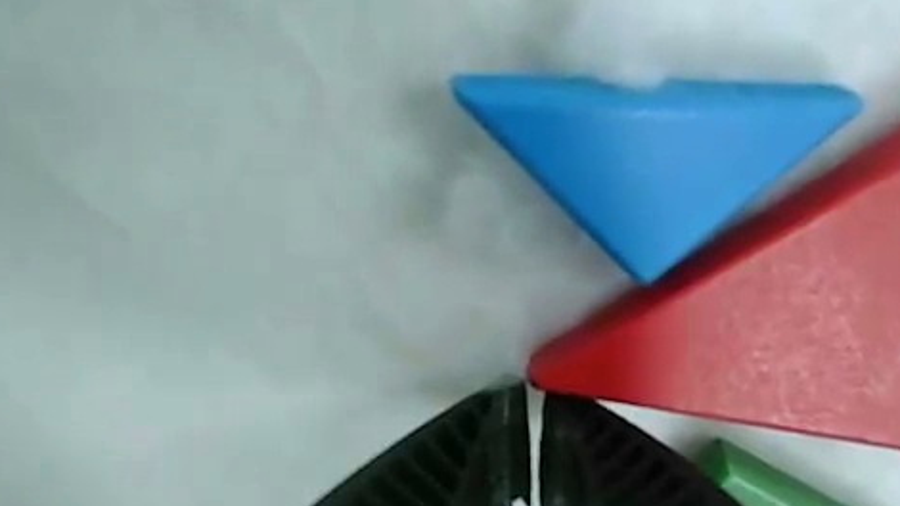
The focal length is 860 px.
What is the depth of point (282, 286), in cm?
11.7
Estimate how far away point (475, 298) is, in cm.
11.9
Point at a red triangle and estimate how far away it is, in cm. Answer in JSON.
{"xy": [866, 315], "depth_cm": 11.2}
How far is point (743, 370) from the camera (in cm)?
11.5
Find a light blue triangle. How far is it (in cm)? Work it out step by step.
Position in the image: (657, 150)
Edges: (651, 283), (658, 85)
Span in pixels = sqrt((658 - 651)^2 + (283 - 85)^2) = 198 px
Actual span: about 2.4 cm
Depth = focal length * actual span / span in pixels = 860 * 2.4 / 198 = 10.4 cm
